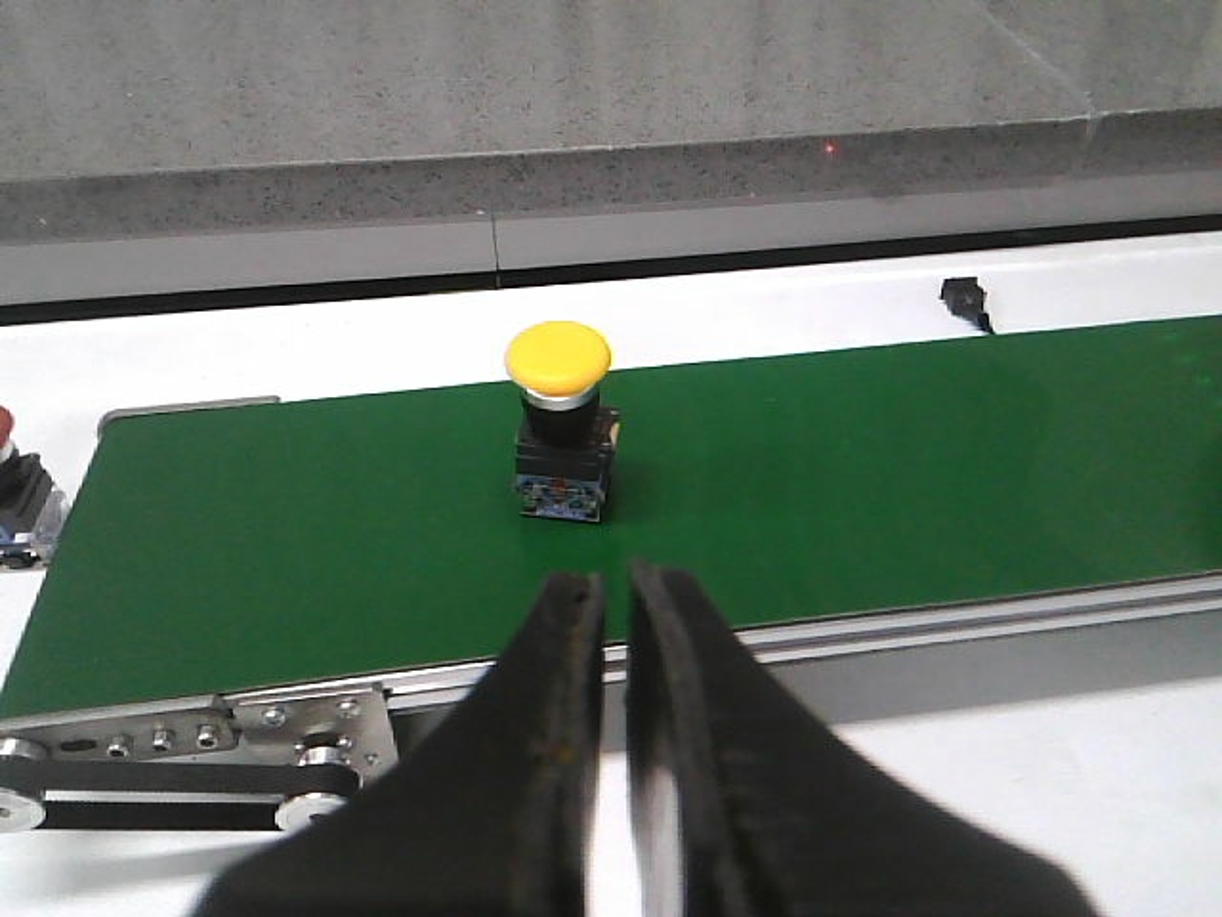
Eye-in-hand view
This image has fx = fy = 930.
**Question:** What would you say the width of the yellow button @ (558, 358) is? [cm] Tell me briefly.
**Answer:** The estimated width of the yellow button @ (558, 358) is 3.5 centimetres.

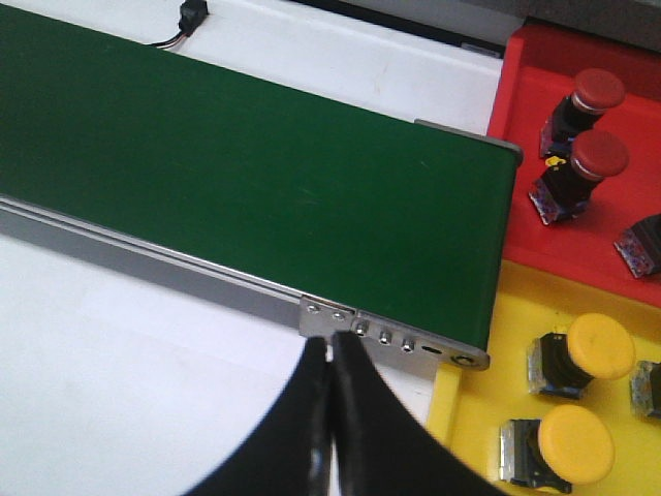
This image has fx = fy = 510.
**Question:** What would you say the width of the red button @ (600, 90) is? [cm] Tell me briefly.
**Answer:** The estimated width of the red button @ (600, 90) is 3.5 centimetres.

